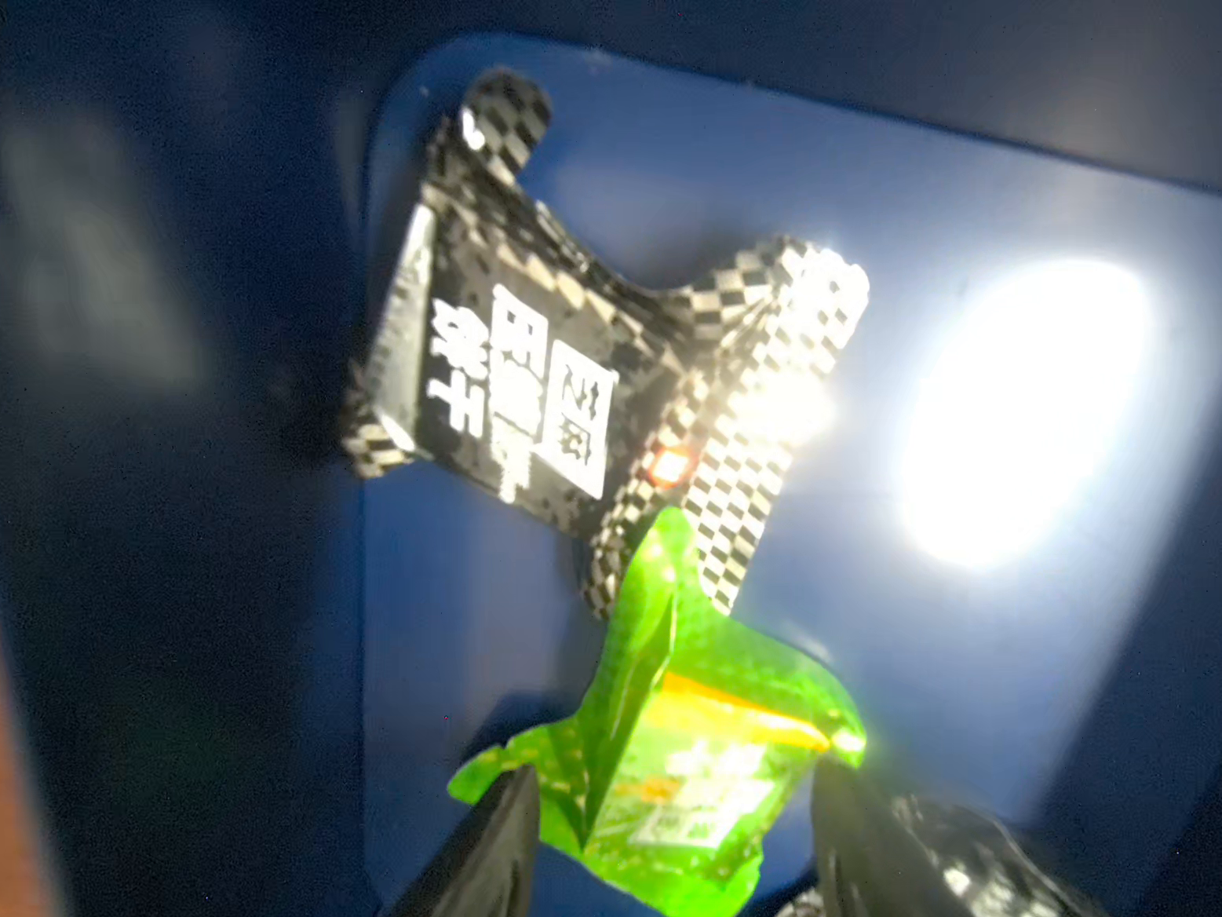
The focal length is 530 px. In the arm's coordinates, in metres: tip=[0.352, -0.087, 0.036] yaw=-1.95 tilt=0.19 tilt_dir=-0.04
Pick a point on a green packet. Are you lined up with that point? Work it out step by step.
Green packet: at (671, 759)
Spot straight below the gripper: (682, 778)
Offset right in the picture ≈ -0.002 m
Offset up in the picture ≈ 0.008 m
Picture right, in the arm's axes = (cos(yaw), sin(yaw)) = (cos(-1.95), sin(-1.95)) = (-0.370, -0.929)
Picture up, in the arm's axes = (-sin(yaw), cos(yaw)) = (0.929, -0.370)
Move = offset right * picture right + offset up * picture up = -0.002 * (-0.370, -0.929) + 0.008 * (0.929, -0.370) = (0.008, -0.001) m
Goal = tip + move = (0.352, -0.087) + (0.008, -0.001) = (0.360, -0.088) m
Length of the move = sqrt(0.008^2 + (-0.001)^2) = 0.008 m
Lined up (within 0.02 m)? 0.008 < 0.02, so yes
